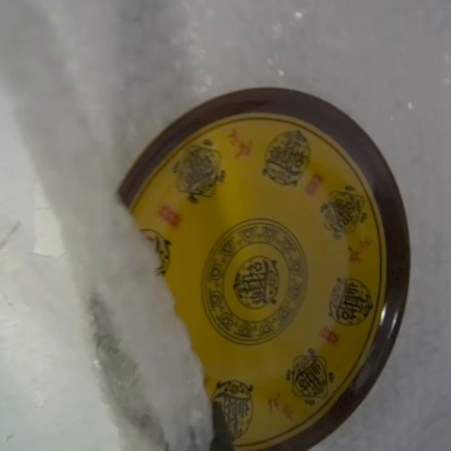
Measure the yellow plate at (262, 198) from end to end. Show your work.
Actual size ≈ 16.1 cm
Opposite edges: (217, 98), (354, 407)
Size in the image = √((354 − 217)² + (407 − 98)²) = 338 px
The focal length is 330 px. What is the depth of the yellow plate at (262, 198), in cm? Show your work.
Distance = focal length × actual size ÷ size in the image = 330 × 16.1 ÷ 338 = 15.7 cm
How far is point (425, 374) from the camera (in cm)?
20.1
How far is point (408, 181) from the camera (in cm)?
18.4
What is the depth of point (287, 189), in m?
0.159
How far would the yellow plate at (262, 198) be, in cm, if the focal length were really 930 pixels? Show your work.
Distance = focal length × actual size ÷ size in the image = 930 × 16.1 ÷ 338 = 44.3 cm
